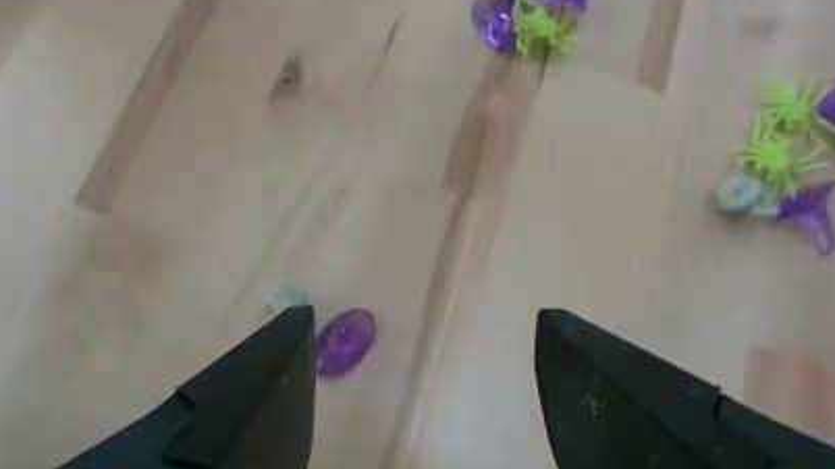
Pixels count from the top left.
The remaining forward travel before the fingers are even with the small purple trinket at (802,210) is 11.9 cm.
Compared with the fingertips, the small purple trinket at (802,210) sits off to the side by 13.8 cm right.
